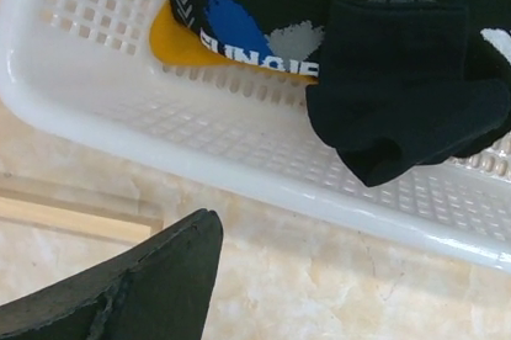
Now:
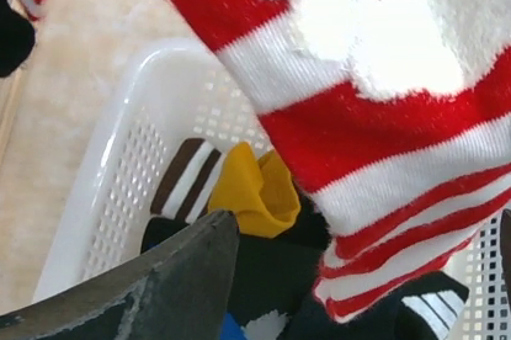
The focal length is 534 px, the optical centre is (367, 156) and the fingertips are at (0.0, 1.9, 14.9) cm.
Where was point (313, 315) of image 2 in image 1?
[343, 32]
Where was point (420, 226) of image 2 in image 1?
out of view
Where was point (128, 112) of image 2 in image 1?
out of view
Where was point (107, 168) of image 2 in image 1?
out of view
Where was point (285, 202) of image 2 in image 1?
out of view
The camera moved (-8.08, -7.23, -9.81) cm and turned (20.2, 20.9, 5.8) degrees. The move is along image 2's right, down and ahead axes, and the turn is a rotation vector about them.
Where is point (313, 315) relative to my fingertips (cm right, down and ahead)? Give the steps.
In image 1: (343, 32)
Lens distortion: small
Corrected for the turn = (343, 32) rotated by (-20.2, -20.9, -5.8) degrees = (132, 236)
Disparity in x = 132 - 313 = -181 px
Pixels from centre = 132 - 367 = -235 px
Depth = (focal length · move right - pixels from centre · move ahead) / disparity = (534 · (-8.08) - (-235) · (-9.81)) / (-181) = (-4314.72 - 2305.35) / (-181) = -6620.07 / (-181) = 36.6 cm
Right of the camera = (x - centre x) · depth / focal length = (313 - 367) · 36.6 / 534 = -3.7 cm
Down from the camera = (y - centre y) · depth / focal length = (315 - 156) · 36.6 / 534 = 10.9 cm
Offset = (right, down, depth) - fingertips = (-3.7, 10.9, 36.6) - (0.0, 1.9, 14.9) = (-3.7, 9.0, 21.7) cm
Is that point where the fingertips would close? no
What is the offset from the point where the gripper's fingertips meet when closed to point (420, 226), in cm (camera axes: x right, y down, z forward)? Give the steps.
In image 1: out of view, so can't triangulate
Estimated depth ≈ 13.0 cm
Right of the camera = (x - centre x) · depth / focal length = (420 - 367) · 13.0 / 534 = 1.3 cm
Down from the camera = (y - centre y) · depth / focal length = (226 - 156) · 13.0 / 534 = 1.7 cm
Offset = (right, down, depth) - fingertips = (1.3, 1.7, 13.0) - (0.0, 1.9, 14.9) = (1.3, -0.2, -1.9) cm
Is that point where the fingertips would close? maybe
